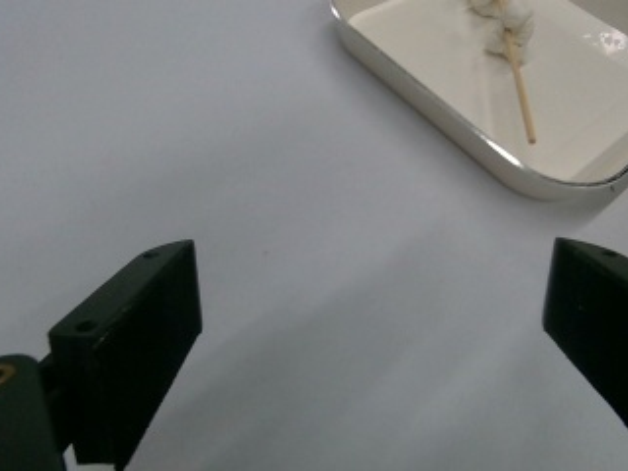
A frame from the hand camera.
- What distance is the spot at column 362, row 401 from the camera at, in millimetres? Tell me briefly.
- The depth of the spot at column 362, row 401 is 124 millimetres.
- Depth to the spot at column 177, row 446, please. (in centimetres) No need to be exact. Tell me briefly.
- The spot at column 177, row 446 has a depth from the camera of 12 centimetres.
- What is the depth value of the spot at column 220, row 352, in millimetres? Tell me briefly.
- The range from the camera to the spot at column 220, row 352 is 129 millimetres.
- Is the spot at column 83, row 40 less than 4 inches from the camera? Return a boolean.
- False
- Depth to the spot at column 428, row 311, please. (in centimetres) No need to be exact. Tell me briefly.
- The z-distance from the camera to the spot at column 428, row 311 is 14 centimetres.
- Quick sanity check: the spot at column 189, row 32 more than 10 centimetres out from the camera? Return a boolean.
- True
